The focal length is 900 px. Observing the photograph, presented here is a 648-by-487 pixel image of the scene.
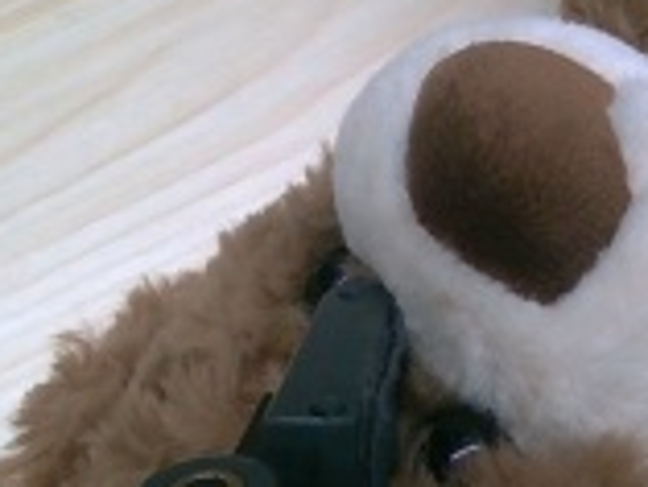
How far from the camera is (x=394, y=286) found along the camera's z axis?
0.107 m

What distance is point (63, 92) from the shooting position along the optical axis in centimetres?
23.4

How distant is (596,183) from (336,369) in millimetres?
33

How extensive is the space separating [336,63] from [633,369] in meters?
0.151

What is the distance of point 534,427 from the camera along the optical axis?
0.091 meters

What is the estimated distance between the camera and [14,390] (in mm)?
202

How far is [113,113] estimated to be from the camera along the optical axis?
0.229m

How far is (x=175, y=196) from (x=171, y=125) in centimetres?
1.9

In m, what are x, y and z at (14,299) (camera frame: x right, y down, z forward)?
(-0.066, 0.013, 0.212)

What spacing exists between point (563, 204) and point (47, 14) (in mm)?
187

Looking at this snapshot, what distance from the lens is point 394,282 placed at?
10.7 centimetres

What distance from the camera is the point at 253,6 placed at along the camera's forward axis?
0.237 meters

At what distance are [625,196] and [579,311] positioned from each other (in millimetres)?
13

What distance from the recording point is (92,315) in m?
0.206

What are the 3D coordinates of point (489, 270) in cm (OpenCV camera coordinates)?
(1.8, 0.3, 9.5)

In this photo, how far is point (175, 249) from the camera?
8.27 inches

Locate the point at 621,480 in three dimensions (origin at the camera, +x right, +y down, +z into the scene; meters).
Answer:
(0.030, 0.024, 0.085)
